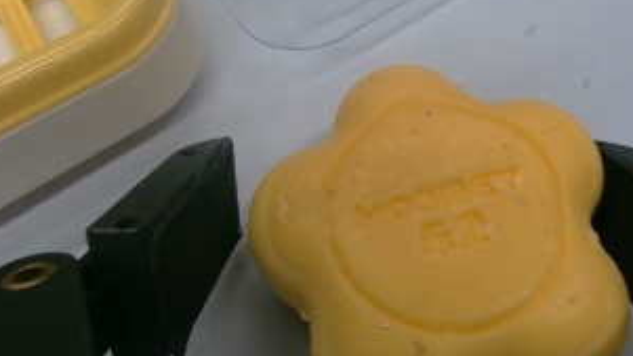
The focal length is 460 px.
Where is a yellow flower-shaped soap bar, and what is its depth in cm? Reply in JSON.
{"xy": [427, 249], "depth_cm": 6.9}
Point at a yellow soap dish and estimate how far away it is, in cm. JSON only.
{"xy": [57, 60], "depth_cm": 8.7}
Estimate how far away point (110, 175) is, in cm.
11.5
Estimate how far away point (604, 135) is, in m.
0.115
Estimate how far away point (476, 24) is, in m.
0.134
